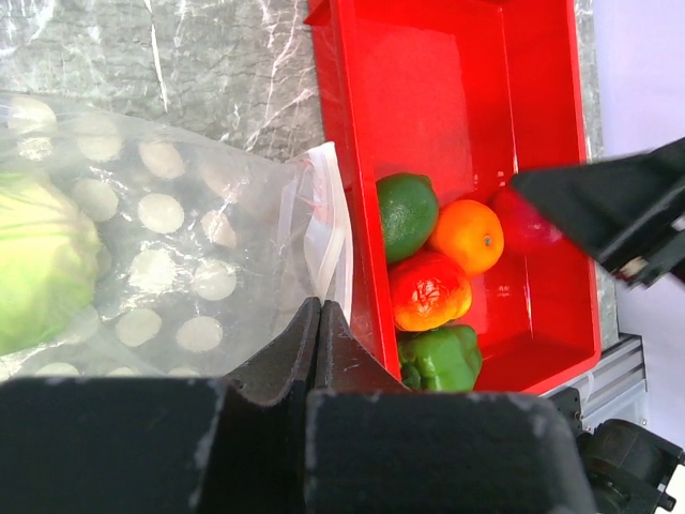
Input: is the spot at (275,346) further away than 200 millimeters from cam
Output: no
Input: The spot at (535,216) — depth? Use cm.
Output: 42.3 centimeters
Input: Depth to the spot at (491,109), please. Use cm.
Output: 47.6 centimeters
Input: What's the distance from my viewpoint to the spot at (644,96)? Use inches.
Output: 23.3 inches
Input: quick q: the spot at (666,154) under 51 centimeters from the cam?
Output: yes
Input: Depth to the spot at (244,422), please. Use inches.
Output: 1.7 inches
